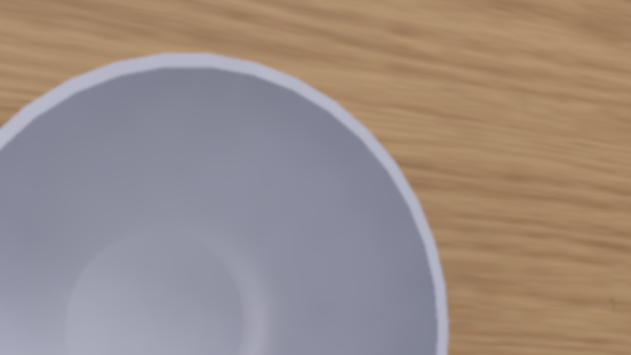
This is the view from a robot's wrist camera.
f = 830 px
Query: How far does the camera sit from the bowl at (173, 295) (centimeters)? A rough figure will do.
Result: 22 cm
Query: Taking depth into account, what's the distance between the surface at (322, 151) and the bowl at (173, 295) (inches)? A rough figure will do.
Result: 2 in
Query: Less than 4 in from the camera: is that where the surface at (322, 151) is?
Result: no
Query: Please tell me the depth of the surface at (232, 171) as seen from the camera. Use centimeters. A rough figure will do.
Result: 22 cm
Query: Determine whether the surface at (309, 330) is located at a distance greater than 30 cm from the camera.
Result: no
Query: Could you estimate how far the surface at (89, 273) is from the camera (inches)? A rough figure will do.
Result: 8 in
